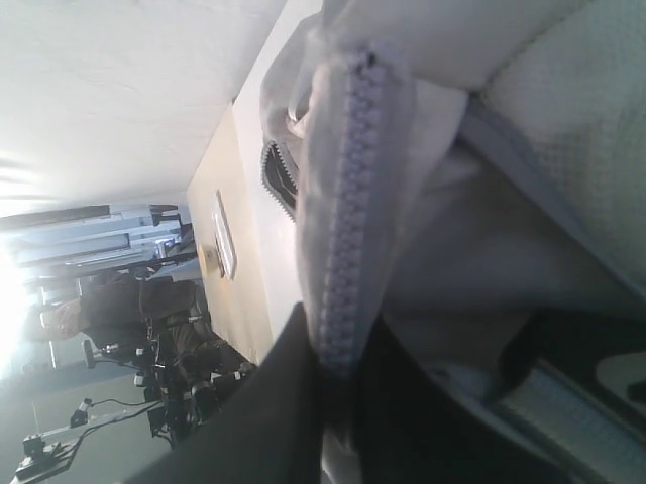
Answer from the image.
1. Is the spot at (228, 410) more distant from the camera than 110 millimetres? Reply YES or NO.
NO
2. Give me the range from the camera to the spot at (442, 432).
Roughly 6.7 centimetres.
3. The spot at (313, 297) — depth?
About 9.3 centimetres from the camera.
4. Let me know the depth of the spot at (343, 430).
Somewhere near 9.9 centimetres.
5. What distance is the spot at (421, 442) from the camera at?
It's about 6.4 centimetres away.
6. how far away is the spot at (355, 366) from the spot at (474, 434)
Straight line: 2.8 centimetres.
